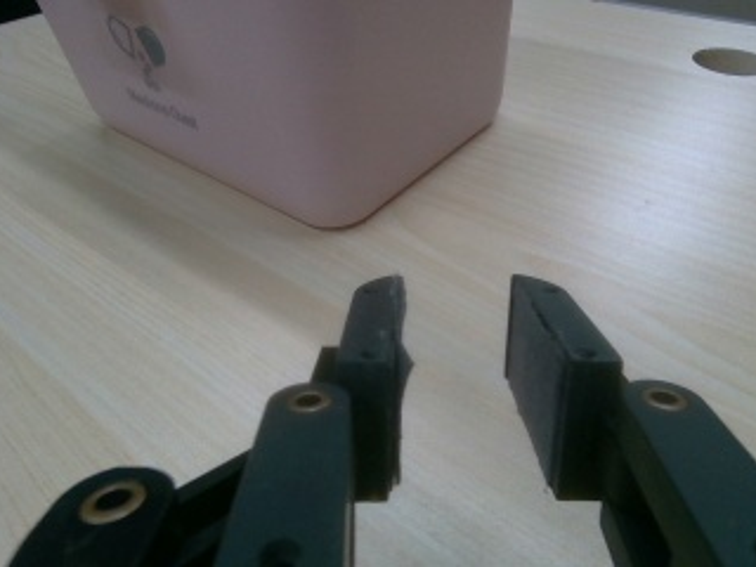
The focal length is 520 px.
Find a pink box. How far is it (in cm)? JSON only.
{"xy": [313, 98], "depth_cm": 18.7}
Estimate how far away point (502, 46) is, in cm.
25.9
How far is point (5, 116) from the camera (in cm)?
33.4
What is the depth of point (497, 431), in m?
0.153
